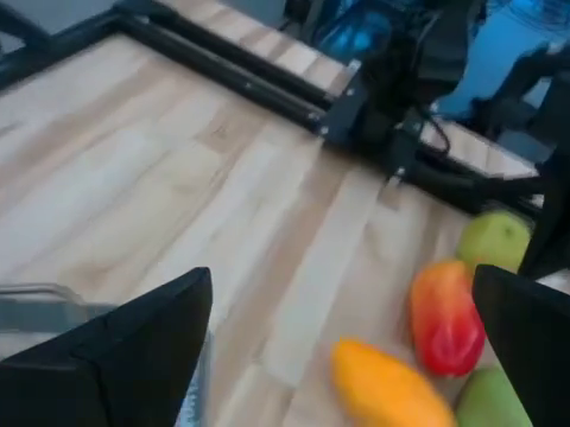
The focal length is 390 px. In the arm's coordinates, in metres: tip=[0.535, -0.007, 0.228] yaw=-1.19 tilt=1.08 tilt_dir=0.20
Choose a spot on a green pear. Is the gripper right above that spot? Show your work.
Green pear: at (489, 408)
Where the gripper would land: below the picture
Error right in the picture ≈ 0.190 m
Error up in the picture ≈ 0.020 m
Picture right, in the arm's axes = (cos(yaw), sin(yaw)) = (cos(-1.19), sin(-1.19)) = (0.372, -0.928)
Picture up, in the arm's axes = (-sin(yaw), cos(yaw)) = (0.928, 0.372)
Move = error right × picture right + error up × picture up = 0.190 × (0.372, -0.928) + 0.020 × (0.928, 0.372) = (0.089, -0.169) m
New position = tip + move = (0.535, -0.007) + (0.089, -0.169) = (0.624, -0.176) m
Length of the move = √(0.089² + (-0.169)²) = 0.191 m
Lined up (within 0.02 m)? 0.191 ≥ 0.02, so no
